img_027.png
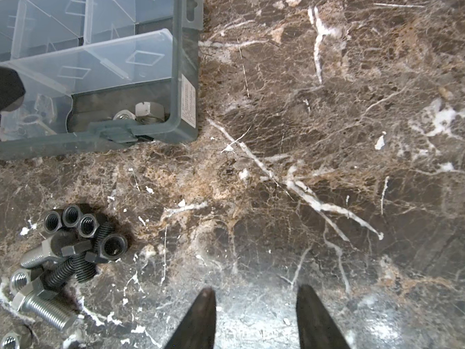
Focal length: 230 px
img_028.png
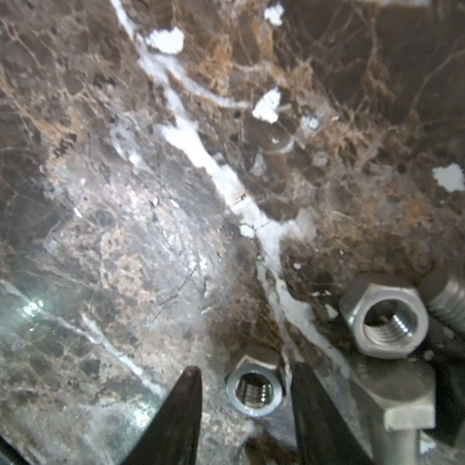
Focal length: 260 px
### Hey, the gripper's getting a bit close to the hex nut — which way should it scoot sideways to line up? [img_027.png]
left

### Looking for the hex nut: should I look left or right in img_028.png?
right

